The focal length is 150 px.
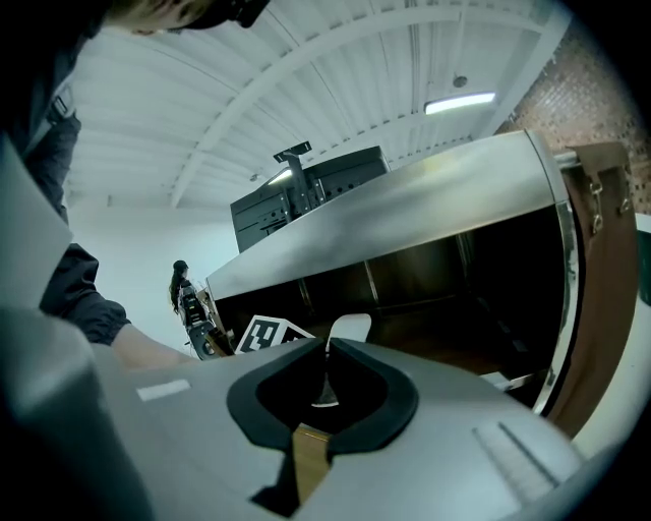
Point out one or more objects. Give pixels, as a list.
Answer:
- slipper (350, 329)

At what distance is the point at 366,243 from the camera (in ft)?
0.507

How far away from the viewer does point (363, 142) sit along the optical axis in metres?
2.362

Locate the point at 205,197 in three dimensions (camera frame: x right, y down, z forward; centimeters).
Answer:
(-225.1, -117.4, 232.2)

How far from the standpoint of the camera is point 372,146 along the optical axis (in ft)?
8.292

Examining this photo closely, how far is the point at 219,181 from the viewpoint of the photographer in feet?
6.919

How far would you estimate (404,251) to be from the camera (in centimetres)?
52.5

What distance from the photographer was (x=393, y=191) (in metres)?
0.130

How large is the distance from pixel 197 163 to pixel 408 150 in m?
4.060

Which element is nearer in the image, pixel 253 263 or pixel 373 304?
pixel 253 263

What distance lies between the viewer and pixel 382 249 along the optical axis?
14.8cm

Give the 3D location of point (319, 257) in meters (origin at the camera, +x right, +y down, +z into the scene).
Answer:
(-0.008, -0.003, 0.185)

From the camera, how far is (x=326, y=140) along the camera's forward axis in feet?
7.063

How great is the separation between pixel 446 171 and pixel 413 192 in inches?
1.42

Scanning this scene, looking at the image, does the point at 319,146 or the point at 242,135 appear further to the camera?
the point at 319,146

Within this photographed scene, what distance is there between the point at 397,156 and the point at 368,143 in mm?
1147

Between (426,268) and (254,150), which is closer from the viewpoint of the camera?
(426,268)

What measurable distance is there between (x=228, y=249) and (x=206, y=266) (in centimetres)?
54.7
